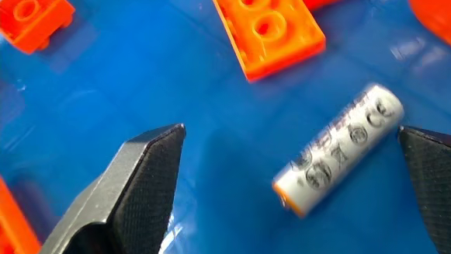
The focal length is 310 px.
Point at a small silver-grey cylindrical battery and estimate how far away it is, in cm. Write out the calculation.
Pixel: (375, 113)
Opposite edges: (321, 131), (354, 165)
Size in pixels = sqrt((354 - 321)**2 + (165 - 131)**2) = 47 px
Actual size ~ 1.5 cm
Distance from the camera = focal length * actual size / size in pixels = 310 * 1.5 / 47 = 9.9 cm
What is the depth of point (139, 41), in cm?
14.4
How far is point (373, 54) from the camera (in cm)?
11.5
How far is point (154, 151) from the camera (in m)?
0.078
